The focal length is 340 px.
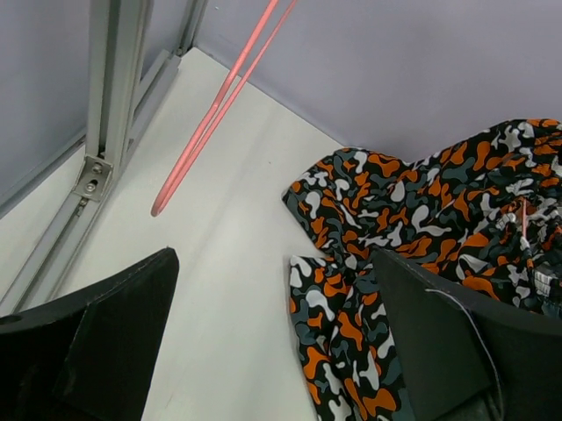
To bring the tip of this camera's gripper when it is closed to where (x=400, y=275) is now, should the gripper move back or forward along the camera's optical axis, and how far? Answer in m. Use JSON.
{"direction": "back", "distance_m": 0.028}

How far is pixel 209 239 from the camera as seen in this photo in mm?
532

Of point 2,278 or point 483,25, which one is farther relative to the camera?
point 483,25

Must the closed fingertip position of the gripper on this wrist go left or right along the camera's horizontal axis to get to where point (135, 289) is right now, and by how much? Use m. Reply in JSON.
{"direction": "left", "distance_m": 0.044}

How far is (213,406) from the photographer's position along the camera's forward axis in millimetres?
418

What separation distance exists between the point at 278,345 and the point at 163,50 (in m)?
0.558

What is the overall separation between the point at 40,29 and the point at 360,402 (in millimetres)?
559

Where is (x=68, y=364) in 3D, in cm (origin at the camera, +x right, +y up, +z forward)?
(-4.6, -3.2, 7.3)

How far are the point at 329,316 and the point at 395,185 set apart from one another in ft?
1.139

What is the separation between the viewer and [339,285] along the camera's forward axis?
22.08 inches

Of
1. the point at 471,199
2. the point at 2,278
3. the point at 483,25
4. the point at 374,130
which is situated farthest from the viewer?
the point at 374,130

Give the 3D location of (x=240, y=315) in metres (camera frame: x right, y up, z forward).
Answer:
(-0.061, -0.147, 0.495)

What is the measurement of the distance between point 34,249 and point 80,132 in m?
0.222

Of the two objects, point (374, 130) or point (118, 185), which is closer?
point (118, 185)

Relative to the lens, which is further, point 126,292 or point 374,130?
point 374,130

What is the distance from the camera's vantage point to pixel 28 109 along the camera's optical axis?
399mm

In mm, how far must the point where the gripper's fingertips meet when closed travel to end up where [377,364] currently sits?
339

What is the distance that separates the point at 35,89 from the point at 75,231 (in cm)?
17.0

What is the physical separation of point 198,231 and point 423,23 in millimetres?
535

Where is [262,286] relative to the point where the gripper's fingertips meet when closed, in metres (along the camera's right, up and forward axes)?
(-0.030, -0.094, 0.387)

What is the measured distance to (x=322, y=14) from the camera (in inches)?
25.27

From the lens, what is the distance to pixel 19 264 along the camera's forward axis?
0.393 meters

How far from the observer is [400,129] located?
76.4cm

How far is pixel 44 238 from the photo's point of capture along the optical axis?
38.7cm

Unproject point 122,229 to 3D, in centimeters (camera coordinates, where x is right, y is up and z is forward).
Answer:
(-22.2, -2.2, 47.3)

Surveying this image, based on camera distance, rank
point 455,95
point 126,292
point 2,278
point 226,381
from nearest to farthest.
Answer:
1. point 126,292
2. point 2,278
3. point 226,381
4. point 455,95

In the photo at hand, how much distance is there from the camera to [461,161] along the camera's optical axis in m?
0.604
